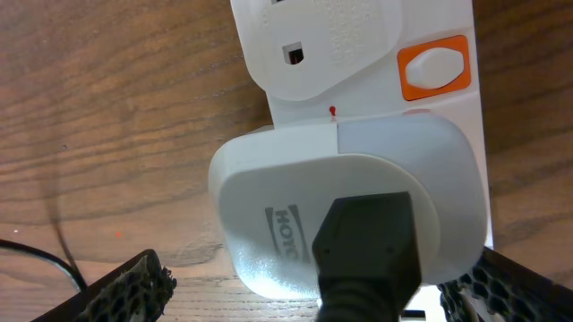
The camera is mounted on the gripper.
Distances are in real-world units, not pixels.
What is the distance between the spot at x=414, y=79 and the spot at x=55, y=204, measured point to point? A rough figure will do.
0.21 m
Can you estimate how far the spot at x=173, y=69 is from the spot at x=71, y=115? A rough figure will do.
0.07 m
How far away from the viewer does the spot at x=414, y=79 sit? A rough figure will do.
0.09 m
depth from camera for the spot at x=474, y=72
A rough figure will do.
0.09 m
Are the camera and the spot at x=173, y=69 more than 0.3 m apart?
No
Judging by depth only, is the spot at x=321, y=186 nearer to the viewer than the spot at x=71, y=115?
Yes
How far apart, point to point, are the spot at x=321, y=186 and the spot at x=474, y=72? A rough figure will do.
0.06 m
